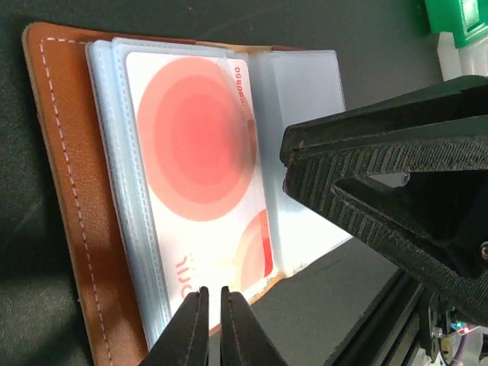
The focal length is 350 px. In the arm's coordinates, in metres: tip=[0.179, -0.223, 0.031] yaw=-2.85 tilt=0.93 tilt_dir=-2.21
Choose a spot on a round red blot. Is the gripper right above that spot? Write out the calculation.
Round red blot: at (195, 121)
Where the gripper would land: (173, 297)
Error right in the picture ≈ 0.005 m
Error up in the picture ≈ 0.056 m
Picture right, in the arm's axes = (cos(yaw), sin(yaw)) = (cos(-2.85), sin(-2.85)) = (-0.958, -0.287)
Picture up, in the arm's axes = (-sin(yaw), cos(yaw)) = (0.287, -0.958)
Move = error right · picture right + error up · picture up = 0.005 · (-0.958, -0.287) + 0.056 · (0.287, -0.958) = (0.011, -0.055) m
New position = tip + move = (0.179, -0.223) + (0.011, -0.055) = (0.190, -0.278) m
Distance to move = √(0.011² + (-0.055)²) = 0.056 m
Lined up (within 0.02 m)? 0.056 ≥ 0.02, so no
